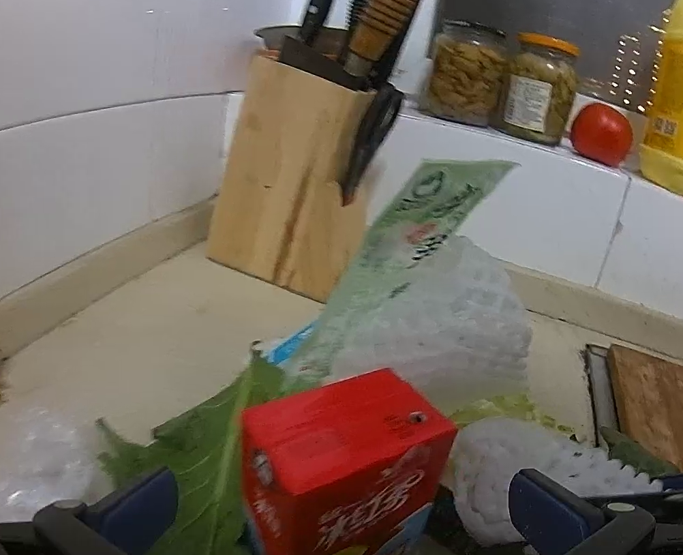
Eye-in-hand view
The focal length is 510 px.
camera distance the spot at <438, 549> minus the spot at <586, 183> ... -23.6 cm
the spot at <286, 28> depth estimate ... 48.5 cm
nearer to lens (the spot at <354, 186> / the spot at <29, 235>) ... the spot at <29, 235>
